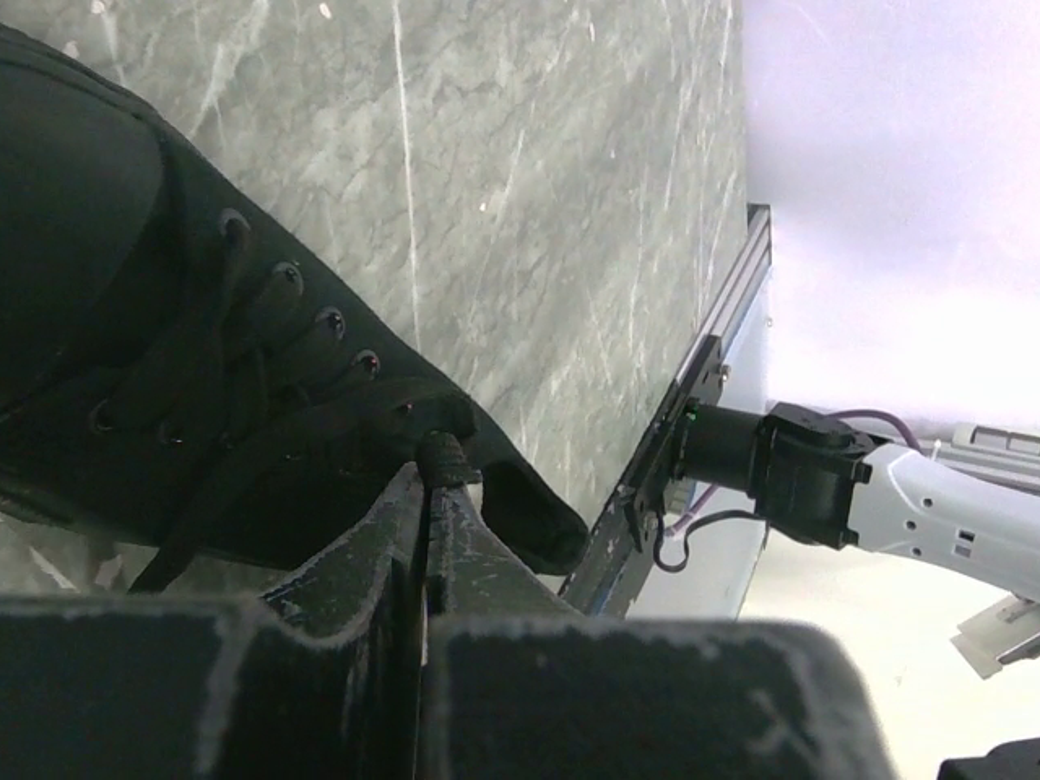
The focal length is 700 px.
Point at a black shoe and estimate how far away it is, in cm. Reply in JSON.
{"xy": [59, 316], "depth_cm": 12.9}
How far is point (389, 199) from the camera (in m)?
0.255
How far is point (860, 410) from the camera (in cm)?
81.2
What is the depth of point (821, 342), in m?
0.795
